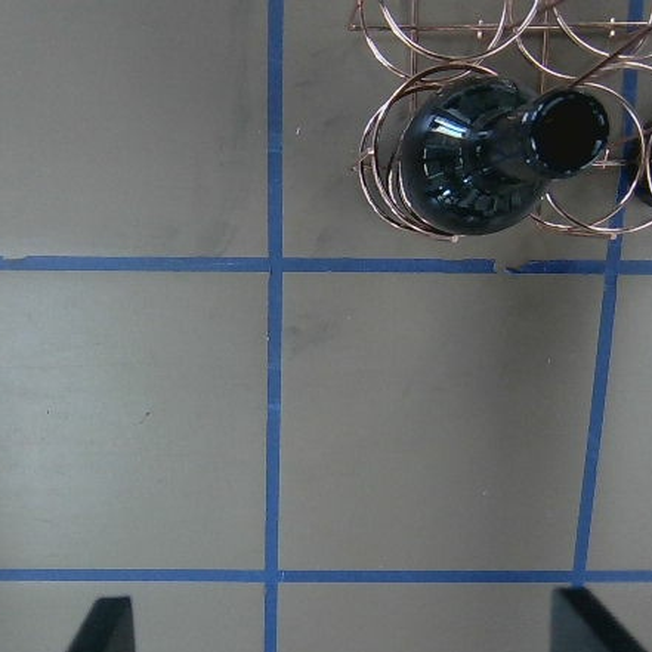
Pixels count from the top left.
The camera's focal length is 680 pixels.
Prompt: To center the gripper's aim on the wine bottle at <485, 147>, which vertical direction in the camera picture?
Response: To be aimed dead at the wine bottle at <485, 147>, I should move in my camera view up.

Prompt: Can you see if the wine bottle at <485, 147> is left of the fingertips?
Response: No.

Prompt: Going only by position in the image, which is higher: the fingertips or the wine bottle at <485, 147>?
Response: The wine bottle at <485, 147> is higher in the image.

